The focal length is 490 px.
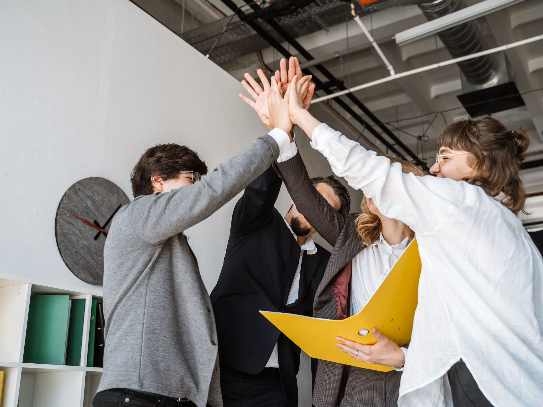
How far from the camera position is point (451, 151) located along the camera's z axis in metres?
1.39

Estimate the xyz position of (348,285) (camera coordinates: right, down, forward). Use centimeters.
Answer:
(28, 29, 175)

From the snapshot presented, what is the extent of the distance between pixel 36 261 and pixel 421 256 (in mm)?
1951

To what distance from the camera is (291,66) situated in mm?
1806

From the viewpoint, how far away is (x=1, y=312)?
1982 millimetres

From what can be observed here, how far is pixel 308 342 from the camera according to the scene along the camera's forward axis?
156 cm

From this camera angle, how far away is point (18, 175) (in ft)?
7.79

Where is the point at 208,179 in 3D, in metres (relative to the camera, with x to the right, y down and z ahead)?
(-0.17, -0.06, 1.32)

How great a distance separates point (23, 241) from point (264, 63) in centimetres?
339

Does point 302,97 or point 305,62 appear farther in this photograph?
point 305,62

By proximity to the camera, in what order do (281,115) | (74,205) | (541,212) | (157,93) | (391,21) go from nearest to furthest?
(281,115) → (74,205) → (157,93) → (391,21) → (541,212)

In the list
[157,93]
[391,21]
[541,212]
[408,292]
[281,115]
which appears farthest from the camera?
[541,212]

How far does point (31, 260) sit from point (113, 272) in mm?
1195

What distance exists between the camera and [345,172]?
1173mm

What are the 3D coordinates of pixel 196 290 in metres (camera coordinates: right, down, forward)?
(-0.22, 0.26, 1.44)

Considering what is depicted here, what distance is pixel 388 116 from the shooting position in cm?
684

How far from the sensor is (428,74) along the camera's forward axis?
6.02 meters

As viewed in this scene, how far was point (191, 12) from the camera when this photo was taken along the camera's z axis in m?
4.81

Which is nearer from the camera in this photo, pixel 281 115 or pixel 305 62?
pixel 281 115

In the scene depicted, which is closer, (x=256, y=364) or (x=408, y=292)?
(x=408, y=292)

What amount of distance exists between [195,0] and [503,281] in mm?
4322

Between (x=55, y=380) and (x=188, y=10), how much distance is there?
3.72m

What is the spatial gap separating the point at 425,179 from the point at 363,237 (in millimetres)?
672
